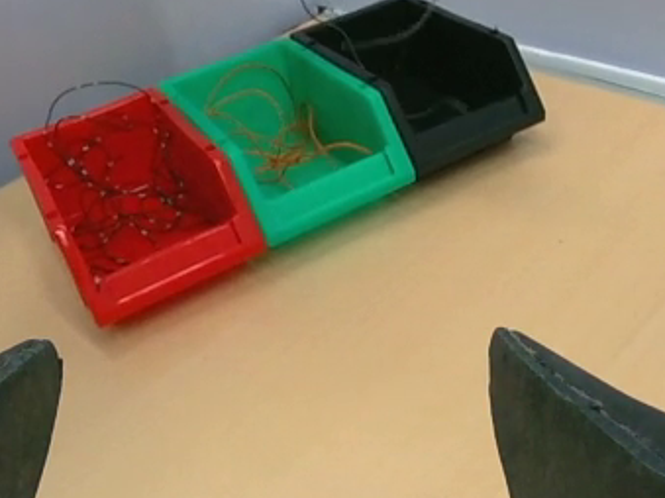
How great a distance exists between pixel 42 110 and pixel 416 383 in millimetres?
486

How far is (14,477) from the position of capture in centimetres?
12.3

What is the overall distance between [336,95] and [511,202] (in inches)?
6.05

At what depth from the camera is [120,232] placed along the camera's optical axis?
590mm

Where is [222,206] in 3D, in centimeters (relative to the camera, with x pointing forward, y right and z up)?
(53.2, -7.6, 2.9)

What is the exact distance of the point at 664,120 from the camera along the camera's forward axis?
0.621 m

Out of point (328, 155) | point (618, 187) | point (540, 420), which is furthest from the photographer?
point (328, 155)

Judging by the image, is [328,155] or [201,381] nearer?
[201,381]

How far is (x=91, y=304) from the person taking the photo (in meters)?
0.472

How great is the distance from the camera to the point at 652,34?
66.2 cm

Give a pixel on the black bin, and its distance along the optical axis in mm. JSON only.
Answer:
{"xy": [479, 91], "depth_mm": 637}

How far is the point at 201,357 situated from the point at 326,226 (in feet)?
0.475

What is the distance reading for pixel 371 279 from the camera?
51.5 cm

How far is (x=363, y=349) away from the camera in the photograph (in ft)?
1.527

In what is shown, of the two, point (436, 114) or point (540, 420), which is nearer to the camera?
point (540, 420)

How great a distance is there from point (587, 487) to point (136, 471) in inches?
13.94

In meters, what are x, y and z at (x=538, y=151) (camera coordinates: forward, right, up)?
(0.608, 0.159, 0.075)

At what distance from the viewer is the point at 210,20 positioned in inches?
32.94
